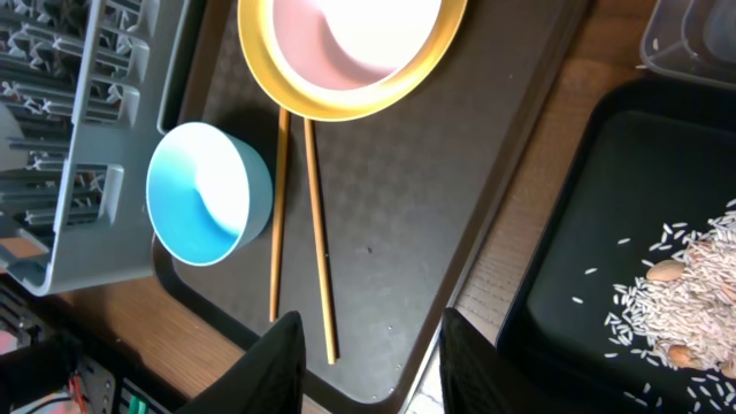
Q: If the end effector travels 60 cm straight along where it's pointed, does it stop short of the cup at 208,179? Write 1 for yes and 0 for no.
A: 0
Q: From the camera, how far is the black tray at 652,170?
A: 21.8 cm.
Q: Which direction and how far sideways to align the fingertips with the cup at 208,179?
A: 15.2 cm left.
Q: Is the black tray at 652,170 rightward of where the gripper currently is? Write 1 for yes and 0 for no.
A: 1
